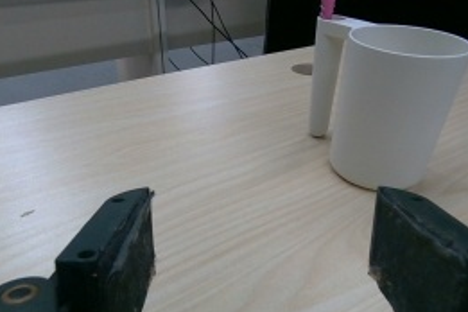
How wide should I open the fingers to get around the cup at x=402, y=67?
A) 2.9 in
B) 1.9 in
A) 2.9 in
Sanity check: how long is the cup at x=402, y=67 really?
A) 7.3 in
B) 4.6 in
B) 4.6 in
